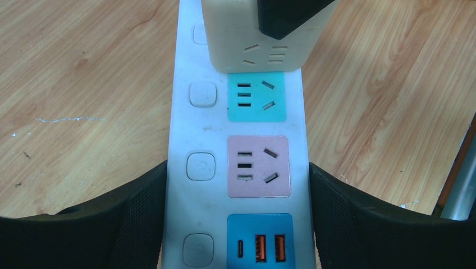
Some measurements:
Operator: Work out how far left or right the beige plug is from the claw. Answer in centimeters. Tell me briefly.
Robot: Best guess: 0.2cm to the right.
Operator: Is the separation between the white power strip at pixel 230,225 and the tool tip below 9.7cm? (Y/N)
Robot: Y
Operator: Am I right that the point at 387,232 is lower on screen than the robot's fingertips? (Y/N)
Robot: Y.
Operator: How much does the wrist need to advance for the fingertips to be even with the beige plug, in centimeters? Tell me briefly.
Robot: 2.9cm in the pointing direction.
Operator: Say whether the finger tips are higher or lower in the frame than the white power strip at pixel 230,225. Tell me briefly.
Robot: In the frame, the finger tips appear higher than the white power strip at pixel 230,225.
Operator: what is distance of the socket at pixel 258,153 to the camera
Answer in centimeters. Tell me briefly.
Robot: 13.0cm.
